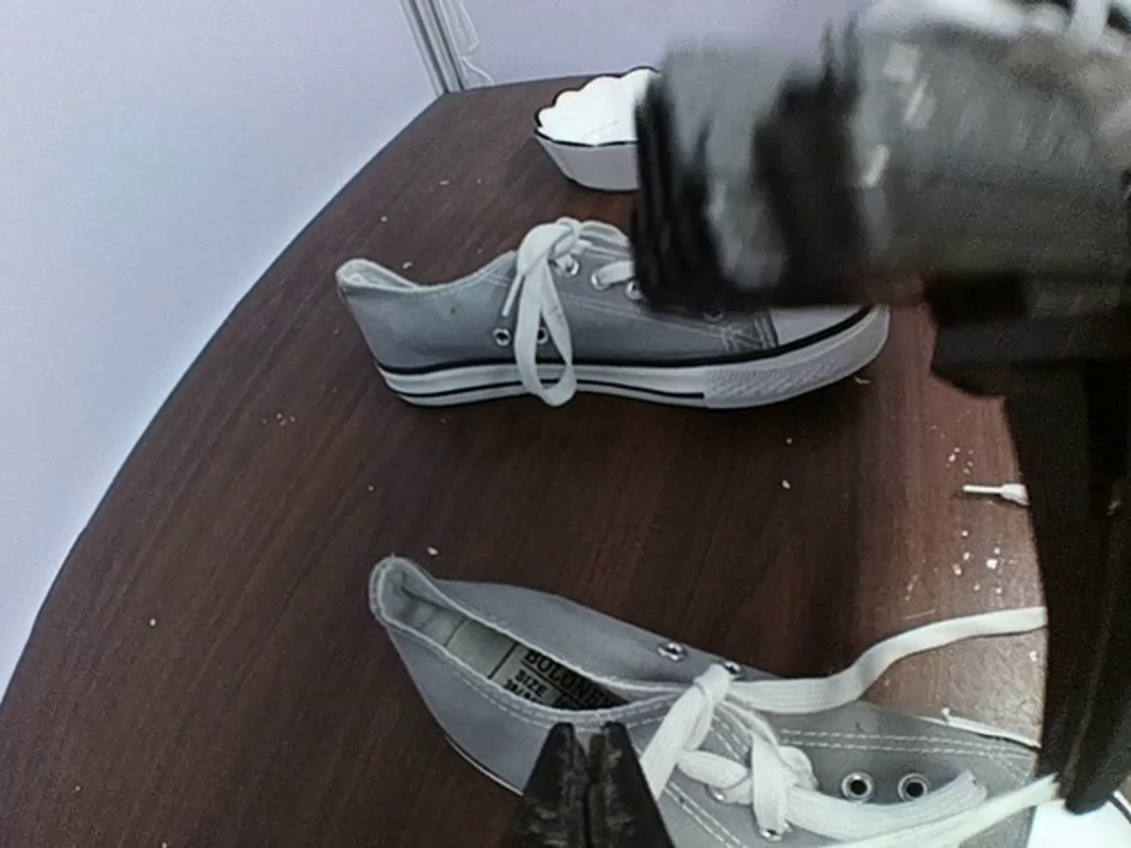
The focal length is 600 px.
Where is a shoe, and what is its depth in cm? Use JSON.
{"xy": [552, 322], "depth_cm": 23.6}
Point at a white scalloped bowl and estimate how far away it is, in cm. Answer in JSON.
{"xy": [594, 145], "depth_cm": 34.7}
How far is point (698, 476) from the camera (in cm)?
24.4
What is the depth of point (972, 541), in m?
0.20
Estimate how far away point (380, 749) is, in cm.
20.2
